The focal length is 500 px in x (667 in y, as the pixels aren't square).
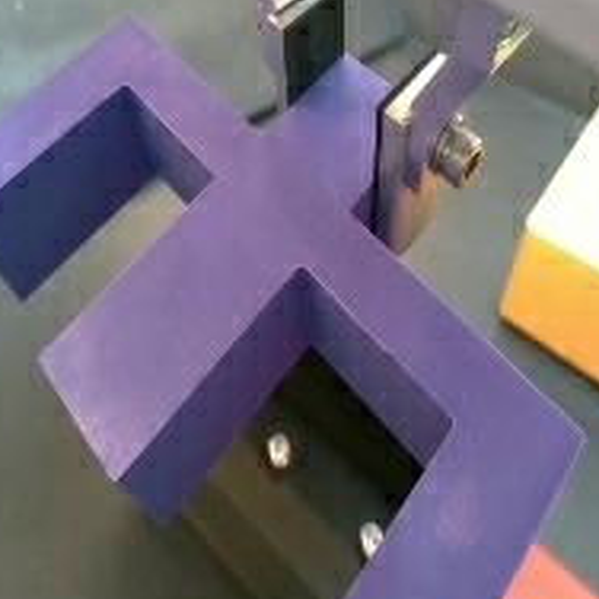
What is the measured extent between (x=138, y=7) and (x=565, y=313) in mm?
333

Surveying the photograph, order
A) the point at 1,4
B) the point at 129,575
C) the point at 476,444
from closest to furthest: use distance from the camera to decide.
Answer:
the point at 476,444 < the point at 129,575 < the point at 1,4

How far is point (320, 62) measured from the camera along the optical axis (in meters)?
0.146

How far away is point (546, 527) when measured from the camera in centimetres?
22.2

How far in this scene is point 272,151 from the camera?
13.5cm

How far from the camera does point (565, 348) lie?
0.279 metres

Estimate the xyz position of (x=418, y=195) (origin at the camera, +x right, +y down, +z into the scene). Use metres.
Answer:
(0.032, -0.021, 0.130)

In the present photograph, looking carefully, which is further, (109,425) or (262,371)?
(262,371)

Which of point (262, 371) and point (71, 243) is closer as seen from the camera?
point (262, 371)

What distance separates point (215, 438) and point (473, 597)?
0.066 m

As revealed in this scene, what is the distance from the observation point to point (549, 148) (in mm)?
450

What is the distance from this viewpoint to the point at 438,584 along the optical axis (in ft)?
0.287

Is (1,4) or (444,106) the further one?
(1,4)

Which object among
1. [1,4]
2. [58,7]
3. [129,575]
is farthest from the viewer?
[58,7]

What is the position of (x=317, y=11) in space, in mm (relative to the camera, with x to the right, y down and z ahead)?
(5, -60, 137)

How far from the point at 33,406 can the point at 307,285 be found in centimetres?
18.0

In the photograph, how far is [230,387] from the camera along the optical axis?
0.120m

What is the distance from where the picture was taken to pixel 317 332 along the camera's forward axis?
0.133m

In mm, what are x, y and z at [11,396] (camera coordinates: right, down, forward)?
(-138, 35, 245)

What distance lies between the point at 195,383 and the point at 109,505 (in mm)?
132

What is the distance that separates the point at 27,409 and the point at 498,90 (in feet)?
1.601

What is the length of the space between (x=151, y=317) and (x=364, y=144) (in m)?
0.064

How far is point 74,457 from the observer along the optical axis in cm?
22.8
